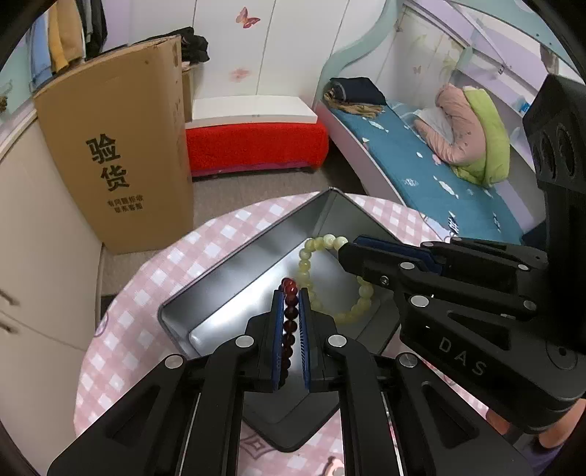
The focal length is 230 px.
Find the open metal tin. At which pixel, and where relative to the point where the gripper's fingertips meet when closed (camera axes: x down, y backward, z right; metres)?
(205, 293), offset (-0.006, 0.009, -0.048)

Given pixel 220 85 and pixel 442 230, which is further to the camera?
pixel 220 85

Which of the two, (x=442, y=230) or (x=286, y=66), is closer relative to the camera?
(x=442, y=230)

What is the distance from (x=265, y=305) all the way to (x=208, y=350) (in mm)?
58

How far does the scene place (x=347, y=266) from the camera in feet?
0.439

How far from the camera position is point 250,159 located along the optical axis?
3.662 ft

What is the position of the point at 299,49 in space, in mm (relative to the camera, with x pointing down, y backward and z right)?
(-1097, -930, 60)

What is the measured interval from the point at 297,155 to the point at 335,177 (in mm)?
323

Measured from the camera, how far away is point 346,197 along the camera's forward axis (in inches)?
6.29

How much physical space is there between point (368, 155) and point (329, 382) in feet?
3.366

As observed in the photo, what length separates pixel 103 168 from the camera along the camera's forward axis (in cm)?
50.6

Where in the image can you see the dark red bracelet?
[289,293]

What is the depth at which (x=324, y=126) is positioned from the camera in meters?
1.110

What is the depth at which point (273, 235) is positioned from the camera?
0.462 ft

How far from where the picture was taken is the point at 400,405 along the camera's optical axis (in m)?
0.053

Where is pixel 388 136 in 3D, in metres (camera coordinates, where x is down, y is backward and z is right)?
(-0.572, -1.030, 0.528)

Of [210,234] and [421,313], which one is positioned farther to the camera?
[210,234]

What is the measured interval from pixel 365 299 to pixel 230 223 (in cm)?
13.9

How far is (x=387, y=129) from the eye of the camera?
1.089 meters
